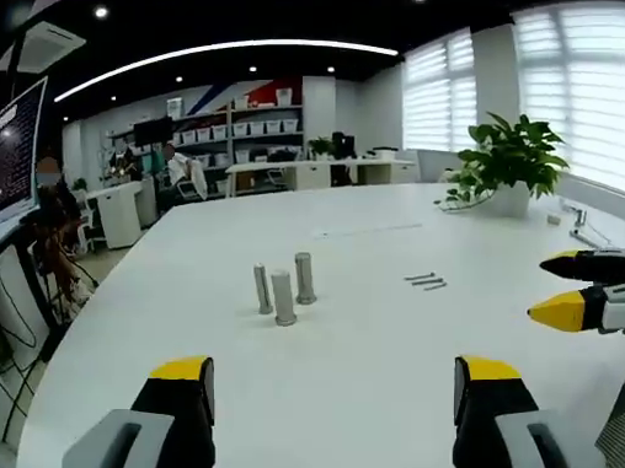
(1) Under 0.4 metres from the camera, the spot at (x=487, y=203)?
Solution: nope
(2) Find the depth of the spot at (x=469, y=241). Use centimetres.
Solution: 50.3 centimetres
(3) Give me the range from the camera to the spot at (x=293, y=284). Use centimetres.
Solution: 37.5 centimetres
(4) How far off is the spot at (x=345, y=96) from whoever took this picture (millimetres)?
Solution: 5477 millimetres
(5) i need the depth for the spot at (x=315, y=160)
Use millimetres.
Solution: 3603 millimetres
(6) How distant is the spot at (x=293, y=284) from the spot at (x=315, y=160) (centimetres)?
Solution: 341.8 centimetres
